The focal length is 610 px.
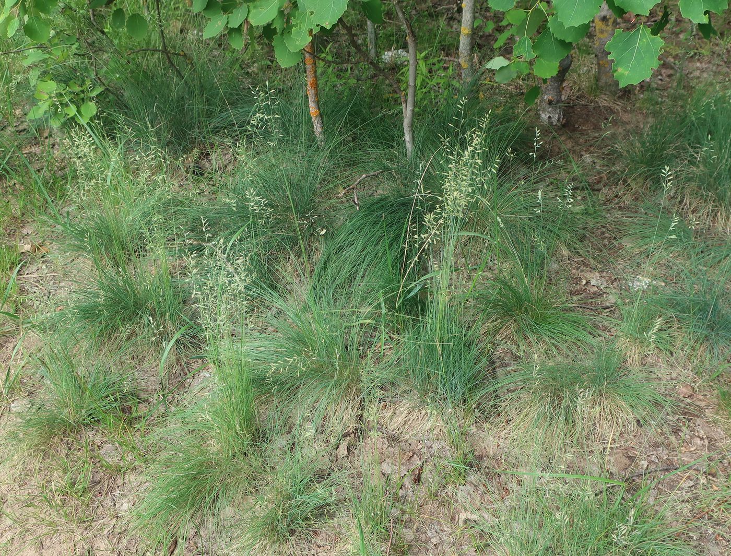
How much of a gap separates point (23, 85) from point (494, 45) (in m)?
3.20

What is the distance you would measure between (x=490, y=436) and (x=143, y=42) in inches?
141

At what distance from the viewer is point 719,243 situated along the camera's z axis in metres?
3.08

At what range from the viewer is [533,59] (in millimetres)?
4109

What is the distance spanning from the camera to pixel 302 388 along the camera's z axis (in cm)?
261

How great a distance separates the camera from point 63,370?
2.68m

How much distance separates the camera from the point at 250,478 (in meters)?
2.38

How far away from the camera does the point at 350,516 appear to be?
2.24 meters

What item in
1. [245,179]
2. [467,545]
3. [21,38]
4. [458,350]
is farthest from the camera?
[21,38]

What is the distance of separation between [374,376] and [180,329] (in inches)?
37.4

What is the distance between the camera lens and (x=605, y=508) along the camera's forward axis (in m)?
2.04

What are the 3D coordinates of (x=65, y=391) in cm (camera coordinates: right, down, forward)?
(-131, 50, 266)

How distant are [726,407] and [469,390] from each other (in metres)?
1.01

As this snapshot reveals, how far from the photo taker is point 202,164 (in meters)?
3.96

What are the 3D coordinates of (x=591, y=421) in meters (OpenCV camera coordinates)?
(0.90, 0.57, 2.43)

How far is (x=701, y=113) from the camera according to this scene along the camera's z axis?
345cm

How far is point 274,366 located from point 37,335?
52.8 inches

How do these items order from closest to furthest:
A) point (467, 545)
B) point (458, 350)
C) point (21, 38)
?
point (467, 545)
point (458, 350)
point (21, 38)

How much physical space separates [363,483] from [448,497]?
0.33m

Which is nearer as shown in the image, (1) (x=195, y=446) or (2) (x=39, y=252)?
(1) (x=195, y=446)

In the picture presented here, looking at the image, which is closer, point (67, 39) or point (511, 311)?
point (511, 311)

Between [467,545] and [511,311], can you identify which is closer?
[467,545]

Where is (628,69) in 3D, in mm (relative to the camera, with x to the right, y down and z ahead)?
(943, -746, 2188)
